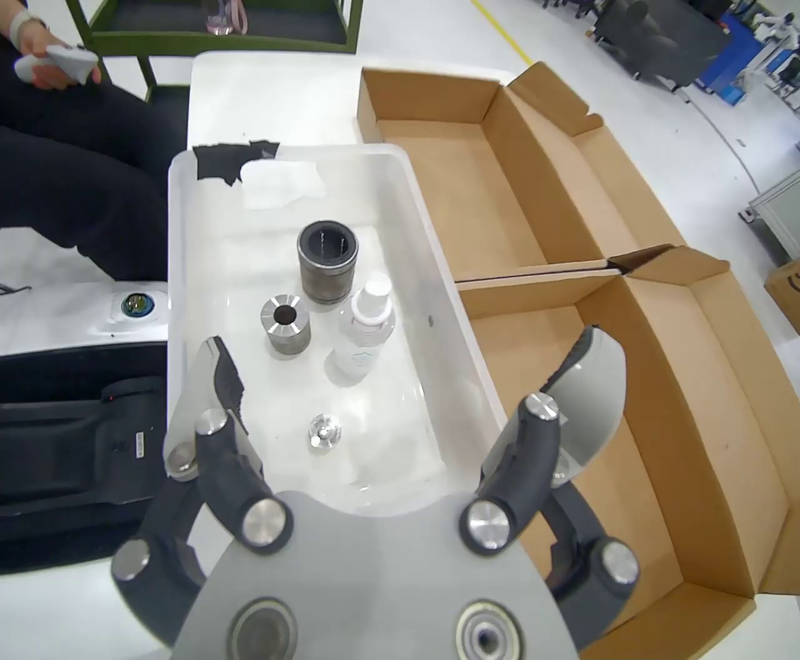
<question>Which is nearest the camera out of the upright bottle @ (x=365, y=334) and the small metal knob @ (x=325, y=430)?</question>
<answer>The upright bottle</answer>
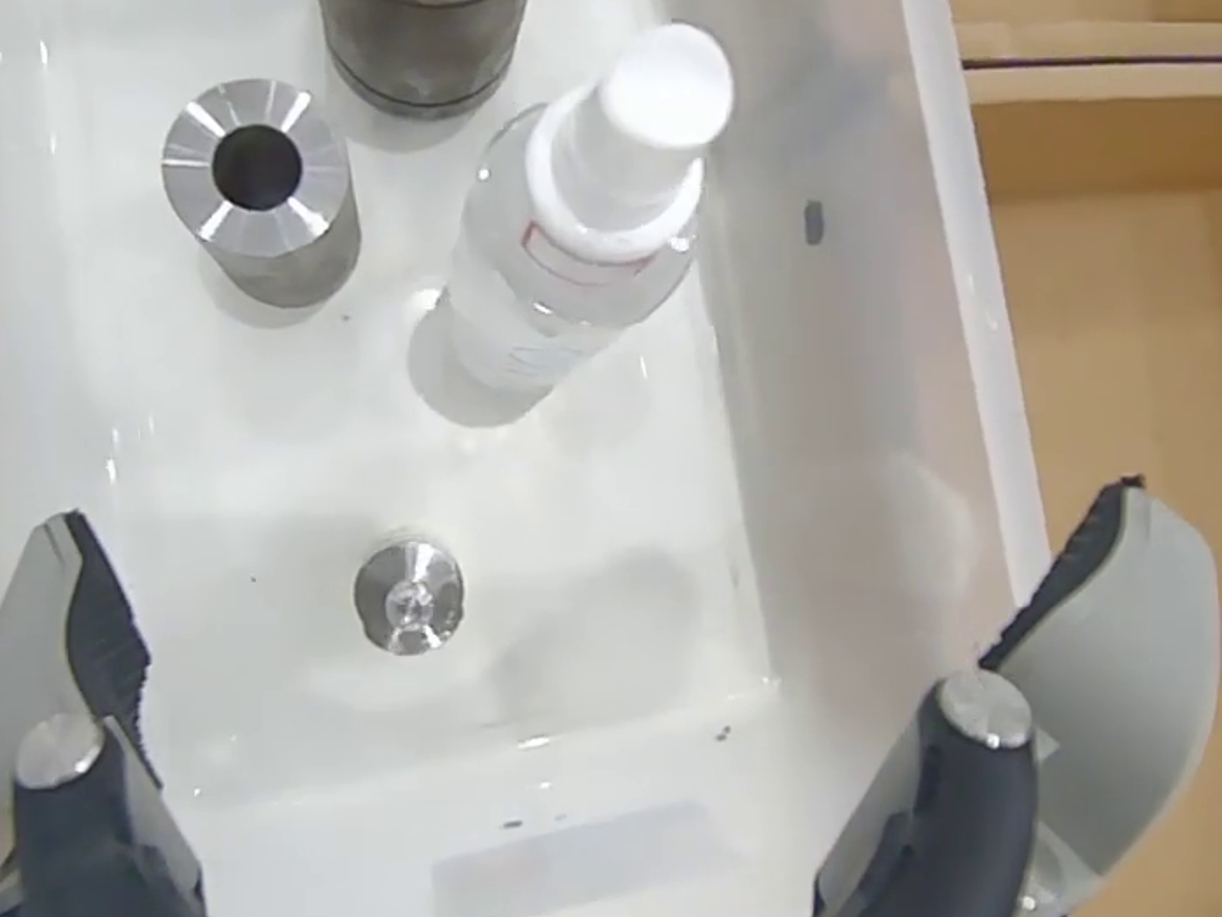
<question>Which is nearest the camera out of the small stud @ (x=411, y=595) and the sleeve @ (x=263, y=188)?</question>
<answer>The sleeve</answer>
